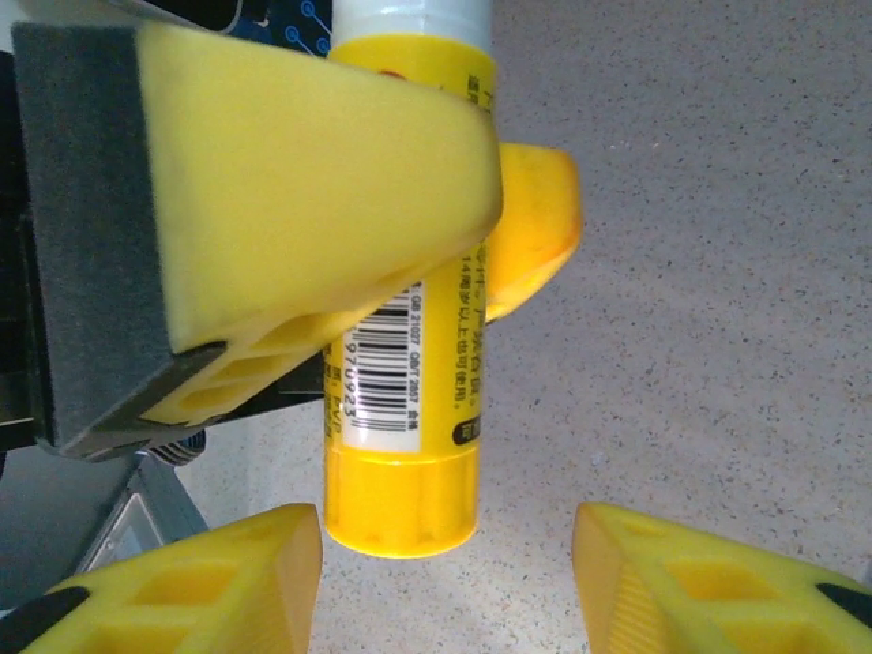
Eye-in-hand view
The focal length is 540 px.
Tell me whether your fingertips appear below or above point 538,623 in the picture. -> Above.
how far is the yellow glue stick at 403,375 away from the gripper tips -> 0.035 m.
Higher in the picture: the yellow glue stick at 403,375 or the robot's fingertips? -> The yellow glue stick at 403,375.
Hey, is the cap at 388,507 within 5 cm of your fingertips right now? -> Yes.
